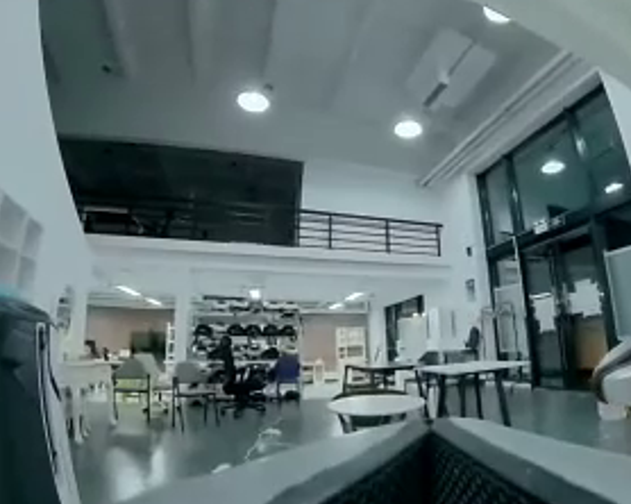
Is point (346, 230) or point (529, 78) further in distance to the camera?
point (346, 230)

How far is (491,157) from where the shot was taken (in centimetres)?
602.8

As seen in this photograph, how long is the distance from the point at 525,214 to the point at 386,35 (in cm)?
408.0

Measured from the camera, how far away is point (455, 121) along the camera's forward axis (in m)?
6.674

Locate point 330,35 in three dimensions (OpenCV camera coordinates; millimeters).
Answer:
(82, -3769, 5504)

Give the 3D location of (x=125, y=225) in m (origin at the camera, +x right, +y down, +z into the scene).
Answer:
(-3.930, -0.521, 7.096)

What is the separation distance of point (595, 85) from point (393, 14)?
3401mm

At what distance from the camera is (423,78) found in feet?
17.419

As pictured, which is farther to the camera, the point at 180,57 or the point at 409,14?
the point at 180,57

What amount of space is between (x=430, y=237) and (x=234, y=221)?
432.8 centimetres

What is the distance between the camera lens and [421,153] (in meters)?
7.713

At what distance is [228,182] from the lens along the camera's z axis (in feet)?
27.073

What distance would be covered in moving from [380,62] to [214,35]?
3.097 meters

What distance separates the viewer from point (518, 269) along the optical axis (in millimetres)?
5358

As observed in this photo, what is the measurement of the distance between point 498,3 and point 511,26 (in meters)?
4.701

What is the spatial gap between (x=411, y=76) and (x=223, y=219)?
4728mm

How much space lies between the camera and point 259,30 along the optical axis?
5765 millimetres

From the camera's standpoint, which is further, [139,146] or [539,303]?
[139,146]

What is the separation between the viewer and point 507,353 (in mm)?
5596

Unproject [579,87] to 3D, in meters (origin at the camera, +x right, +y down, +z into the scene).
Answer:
(3.769, -2.551, 3.793)

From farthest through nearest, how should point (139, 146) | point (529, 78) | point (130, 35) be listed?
point (139, 146), point (130, 35), point (529, 78)

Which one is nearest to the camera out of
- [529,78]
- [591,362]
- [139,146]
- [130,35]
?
[591,362]

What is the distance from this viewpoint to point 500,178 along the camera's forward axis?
6219mm
